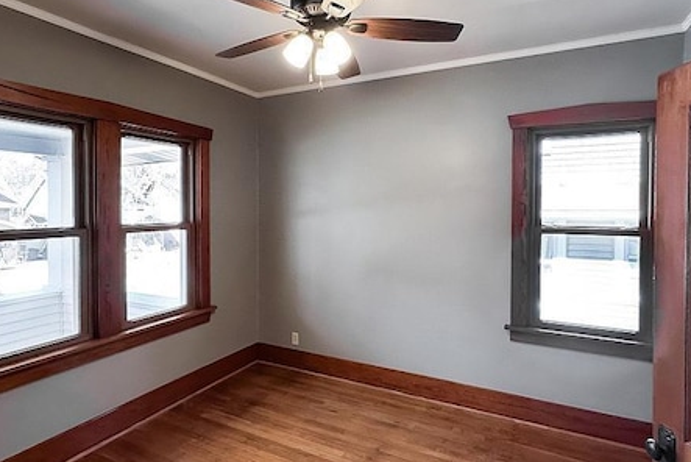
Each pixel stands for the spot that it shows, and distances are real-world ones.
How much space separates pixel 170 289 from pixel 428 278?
2118 millimetres

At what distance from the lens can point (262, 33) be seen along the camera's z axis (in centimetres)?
270

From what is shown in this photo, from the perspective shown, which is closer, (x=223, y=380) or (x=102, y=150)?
(x=102, y=150)

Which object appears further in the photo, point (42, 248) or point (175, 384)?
point (175, 384)

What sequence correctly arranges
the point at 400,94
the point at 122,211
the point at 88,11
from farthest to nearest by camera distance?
the point at 400,94
the point at 122,211
the point at 88,11

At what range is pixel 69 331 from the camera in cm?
260

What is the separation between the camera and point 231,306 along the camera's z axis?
381 cm

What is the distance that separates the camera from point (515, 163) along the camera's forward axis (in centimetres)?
299

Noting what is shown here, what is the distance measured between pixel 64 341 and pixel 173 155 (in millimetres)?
1600

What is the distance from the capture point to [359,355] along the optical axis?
11.9 feet

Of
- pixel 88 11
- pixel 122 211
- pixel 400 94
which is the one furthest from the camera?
pixel 400 94

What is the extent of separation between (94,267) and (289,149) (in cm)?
197

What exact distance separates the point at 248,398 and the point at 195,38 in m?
2.69

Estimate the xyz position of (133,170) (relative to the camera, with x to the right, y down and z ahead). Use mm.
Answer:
(-1575, -437, 3066)

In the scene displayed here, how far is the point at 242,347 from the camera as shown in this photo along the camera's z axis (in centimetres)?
393

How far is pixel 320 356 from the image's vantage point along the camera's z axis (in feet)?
12.5

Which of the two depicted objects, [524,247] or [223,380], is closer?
[524,247]

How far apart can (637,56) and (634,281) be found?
1.44m

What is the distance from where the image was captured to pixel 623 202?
9.01ft

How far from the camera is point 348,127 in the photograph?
3.67m

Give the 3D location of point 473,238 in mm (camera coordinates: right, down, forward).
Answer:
(971, 62, 3159)

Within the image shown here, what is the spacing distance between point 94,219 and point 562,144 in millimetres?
3216

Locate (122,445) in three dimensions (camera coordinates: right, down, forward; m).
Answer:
(-1.45, 1.40, 2.60)
